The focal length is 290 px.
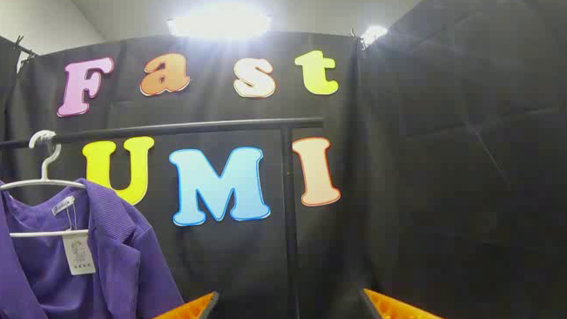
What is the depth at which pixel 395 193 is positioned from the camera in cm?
99.5

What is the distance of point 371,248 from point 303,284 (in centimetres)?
32.5

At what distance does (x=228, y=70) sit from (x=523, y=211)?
49.23 inches

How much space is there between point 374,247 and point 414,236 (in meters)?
0.233

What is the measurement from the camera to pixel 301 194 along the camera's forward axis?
1.093 meters

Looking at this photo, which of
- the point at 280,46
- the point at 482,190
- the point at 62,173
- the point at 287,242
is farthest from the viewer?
the point at 280,46

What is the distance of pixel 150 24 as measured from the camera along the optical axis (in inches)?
103.71

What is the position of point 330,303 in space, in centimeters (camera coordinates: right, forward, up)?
(19.9, 103.4, -69.6)

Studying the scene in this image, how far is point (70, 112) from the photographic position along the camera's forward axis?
100.9 centimetres

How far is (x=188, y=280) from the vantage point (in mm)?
898

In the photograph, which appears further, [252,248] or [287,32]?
[287,32]

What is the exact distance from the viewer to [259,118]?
1.163m

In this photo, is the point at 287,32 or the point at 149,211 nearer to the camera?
the point at 149,211

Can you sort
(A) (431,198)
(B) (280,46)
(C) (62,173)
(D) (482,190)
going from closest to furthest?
(D) (482,190)
(A) (431,198)
(C) (62,173)
(B) (280,46)

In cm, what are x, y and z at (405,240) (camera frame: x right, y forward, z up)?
(44.4, 90.7, -33.4)

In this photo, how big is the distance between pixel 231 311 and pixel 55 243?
2.481 ft

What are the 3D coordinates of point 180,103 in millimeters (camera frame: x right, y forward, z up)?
(-443, 1126, 277)

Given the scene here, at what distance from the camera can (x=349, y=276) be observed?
1.067 metres

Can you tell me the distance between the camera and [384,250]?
100.1 cm

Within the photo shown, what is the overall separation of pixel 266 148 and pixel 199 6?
94.23 inches

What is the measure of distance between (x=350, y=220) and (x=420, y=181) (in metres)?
0.376

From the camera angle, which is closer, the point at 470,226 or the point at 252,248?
the point at 470,226

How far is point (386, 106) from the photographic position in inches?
42.82
